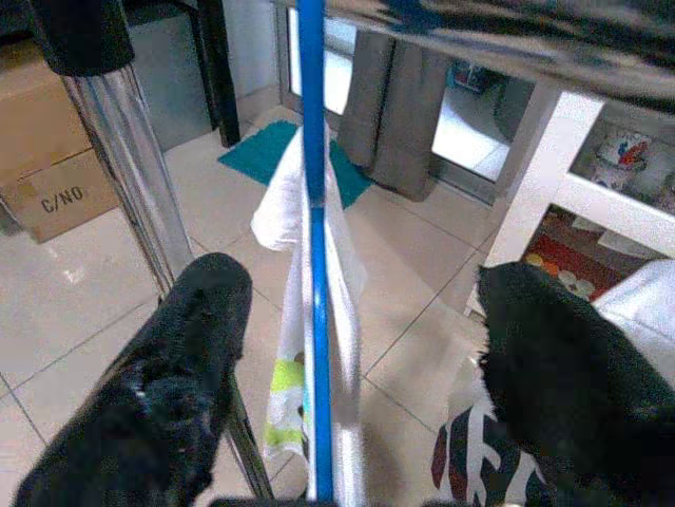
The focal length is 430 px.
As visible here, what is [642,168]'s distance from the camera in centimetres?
80.1

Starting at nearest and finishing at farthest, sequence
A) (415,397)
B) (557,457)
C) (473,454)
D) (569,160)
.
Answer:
1. (557,457)
2. (473,454)
3. (569,160)
4. (415,397)

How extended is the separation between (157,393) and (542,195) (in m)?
0.82

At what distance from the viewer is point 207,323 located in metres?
0.07

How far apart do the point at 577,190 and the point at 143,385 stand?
2.635ft

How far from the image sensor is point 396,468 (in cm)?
86.9

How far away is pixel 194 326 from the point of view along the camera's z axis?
0.236 ft

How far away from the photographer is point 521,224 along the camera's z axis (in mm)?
822

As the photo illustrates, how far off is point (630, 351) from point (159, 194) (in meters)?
0.15

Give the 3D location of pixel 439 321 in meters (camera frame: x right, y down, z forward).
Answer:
(0.264, 0.186, 1.092)

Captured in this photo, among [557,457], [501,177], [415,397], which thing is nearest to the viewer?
[557,457]

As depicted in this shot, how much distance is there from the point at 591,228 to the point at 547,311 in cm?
86.5

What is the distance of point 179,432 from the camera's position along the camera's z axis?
62 millimetres

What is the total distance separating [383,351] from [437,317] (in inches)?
6.90

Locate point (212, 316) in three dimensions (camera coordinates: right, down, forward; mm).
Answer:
(-23, 12, 77)

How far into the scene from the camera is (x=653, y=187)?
80.0 cm

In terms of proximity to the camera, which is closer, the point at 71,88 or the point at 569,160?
the point at 71,88

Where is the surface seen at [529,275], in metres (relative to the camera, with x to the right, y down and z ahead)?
(0.042, 0.006, 0.092)

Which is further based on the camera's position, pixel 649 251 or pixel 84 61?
pixel 649 251

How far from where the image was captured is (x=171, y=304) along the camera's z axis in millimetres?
75

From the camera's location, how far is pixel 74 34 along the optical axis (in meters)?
0.11

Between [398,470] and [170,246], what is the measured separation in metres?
0.85

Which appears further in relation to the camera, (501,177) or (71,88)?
(501,177)
